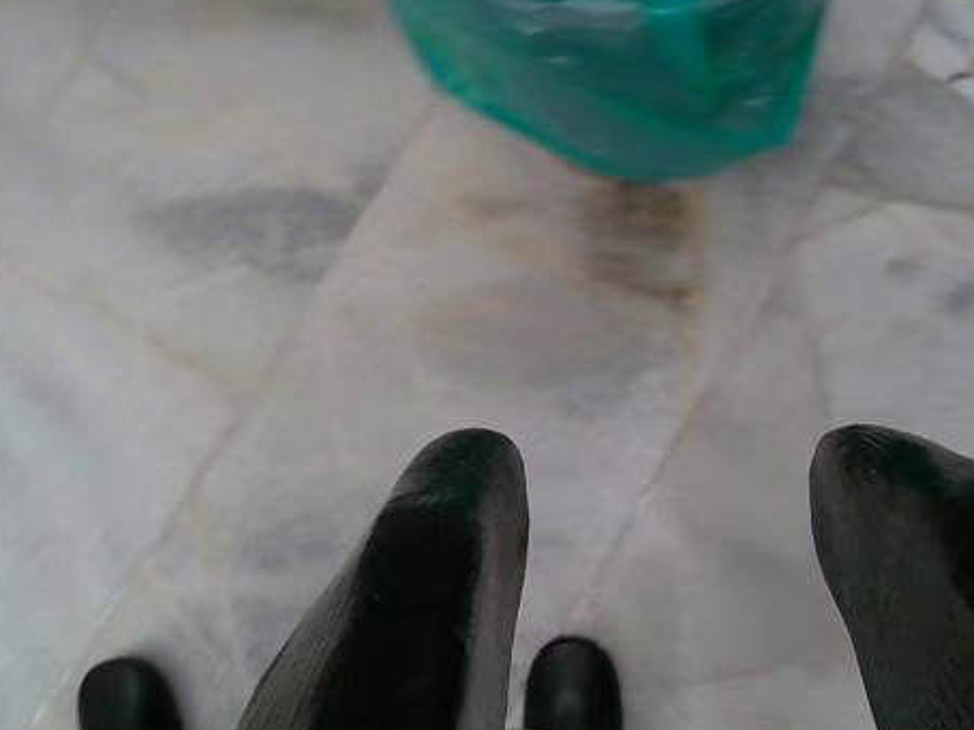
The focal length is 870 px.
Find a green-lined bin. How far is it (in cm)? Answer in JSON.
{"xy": [611, 11], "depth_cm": 42.6}
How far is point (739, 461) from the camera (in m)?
0.656
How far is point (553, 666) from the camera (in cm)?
61.8
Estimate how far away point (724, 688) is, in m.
0.627
